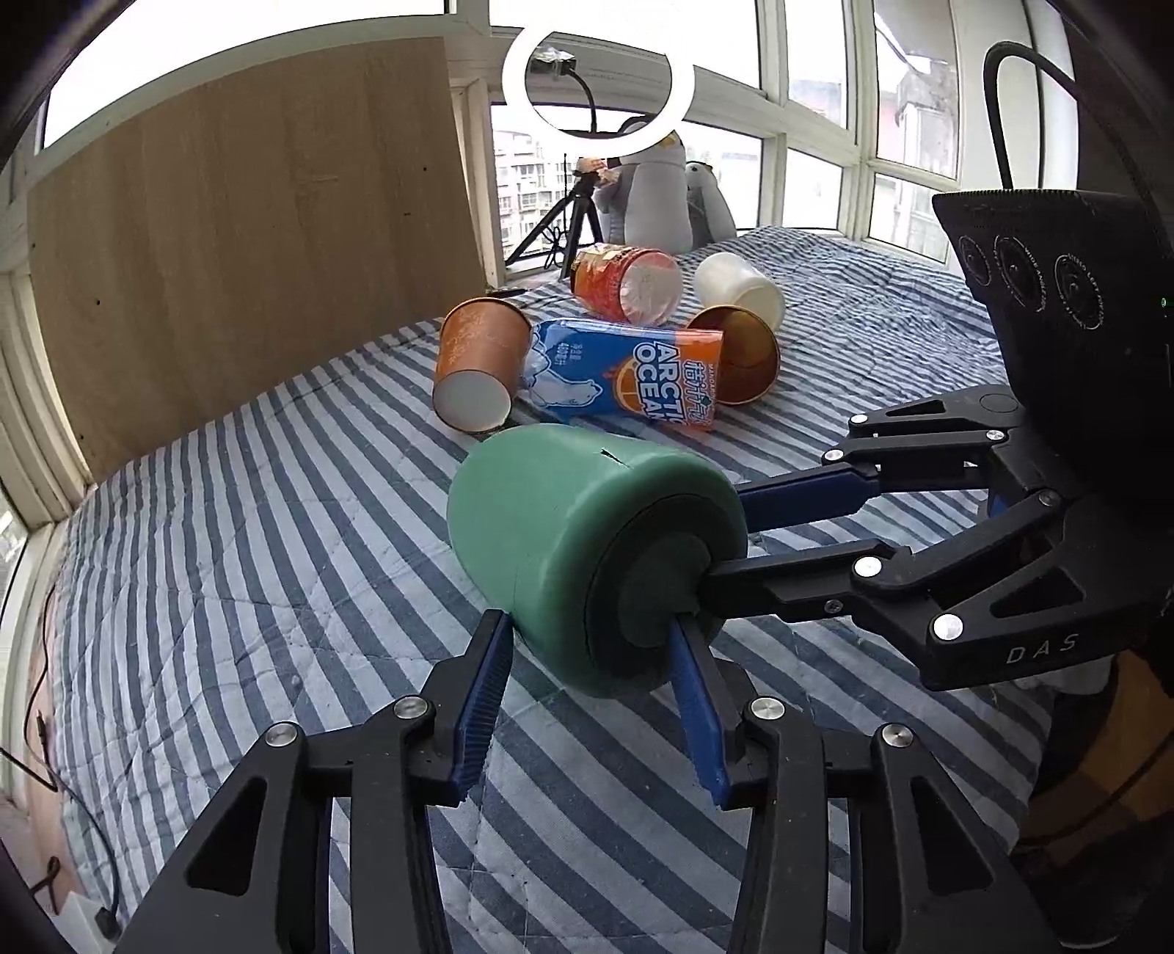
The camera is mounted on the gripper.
> Does `assert z(the white cup located at [742, 284]) <= z(the green cup located at [572, 530])` pass, with z the distance along the camera's optical axis?
no
> Turning the camera which way, right or left, would succeed in moving the wooden board located at [243, 233] toward the centre of the frame?
left
> If you counted objects on each side of the photo's vertical midline, which side's count, left or right, would leave out the wooden board located at [243, 233]?
right
